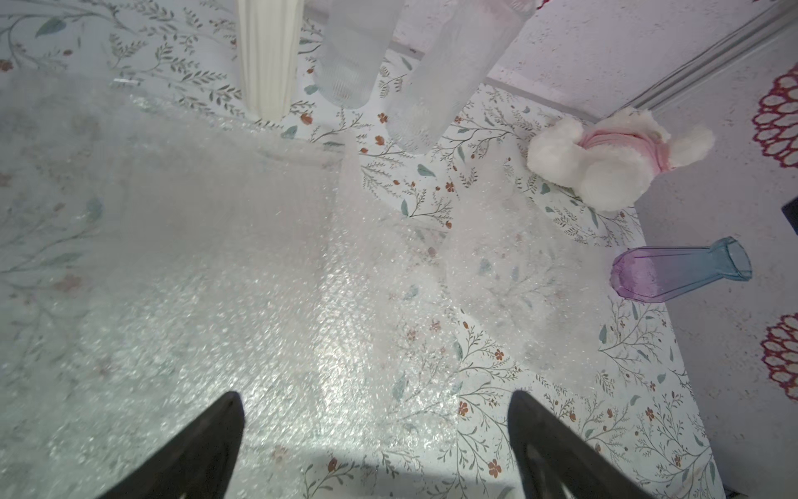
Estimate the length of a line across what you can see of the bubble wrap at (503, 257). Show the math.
Real size ≈ 30.5 cm
Opposite edges: (452, 214), (597, 334)
Apparent size = sqrt((597 - 452)^2 + (334 - 214)^2) = 188 px
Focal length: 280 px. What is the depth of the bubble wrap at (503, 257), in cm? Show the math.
Distance from the camera = focal length * real size / apparent size = 280 * 30.5 / 188 = 45.4 cm
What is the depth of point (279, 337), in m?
0.285
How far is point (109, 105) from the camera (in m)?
0.289
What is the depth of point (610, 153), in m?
0.476
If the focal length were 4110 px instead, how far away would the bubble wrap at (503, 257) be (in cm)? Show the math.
Distance from the camera = focal length * real size / apparent size = 4110 * 30.5 / 188 = 666.8 cm
